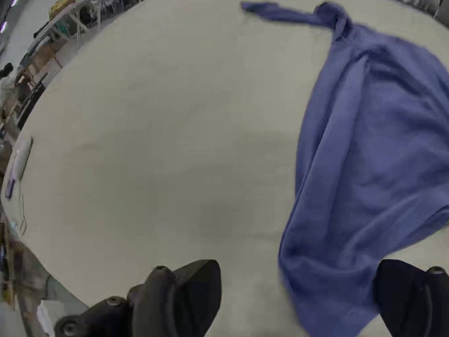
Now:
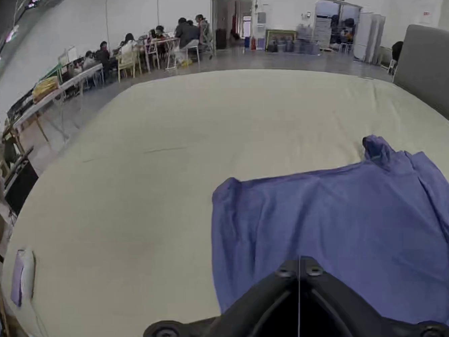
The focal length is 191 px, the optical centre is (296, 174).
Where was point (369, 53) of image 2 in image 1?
out of view
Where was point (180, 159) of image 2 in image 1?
[194, 24]
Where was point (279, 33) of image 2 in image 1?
out of view
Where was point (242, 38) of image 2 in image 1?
out of view
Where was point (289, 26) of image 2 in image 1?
out of view
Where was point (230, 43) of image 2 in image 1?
out of view
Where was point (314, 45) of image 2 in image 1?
out of view
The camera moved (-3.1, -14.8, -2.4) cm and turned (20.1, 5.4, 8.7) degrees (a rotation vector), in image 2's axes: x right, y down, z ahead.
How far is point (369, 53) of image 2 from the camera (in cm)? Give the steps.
Same point in image 1: out of view, so can't triangulate
Depth ~ 529.7 cm
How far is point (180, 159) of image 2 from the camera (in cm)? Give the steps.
Same point in image 1: (194, 24)
Lens distortion: too large to triangulate
Depth ~ 40.2 cm
